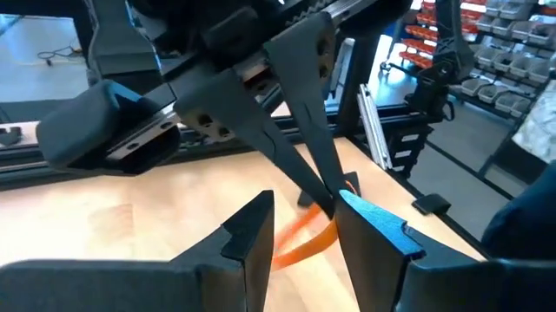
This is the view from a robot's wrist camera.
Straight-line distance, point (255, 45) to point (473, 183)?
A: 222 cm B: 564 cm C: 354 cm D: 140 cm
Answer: A
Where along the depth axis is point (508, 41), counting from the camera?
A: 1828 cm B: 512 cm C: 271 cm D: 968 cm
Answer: C
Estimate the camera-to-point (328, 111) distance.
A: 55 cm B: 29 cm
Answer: A
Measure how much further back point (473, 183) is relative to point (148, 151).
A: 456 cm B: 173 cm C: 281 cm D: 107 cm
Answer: B
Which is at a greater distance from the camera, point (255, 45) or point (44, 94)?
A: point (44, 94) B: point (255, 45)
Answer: A
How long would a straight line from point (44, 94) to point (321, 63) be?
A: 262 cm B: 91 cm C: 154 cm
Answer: A
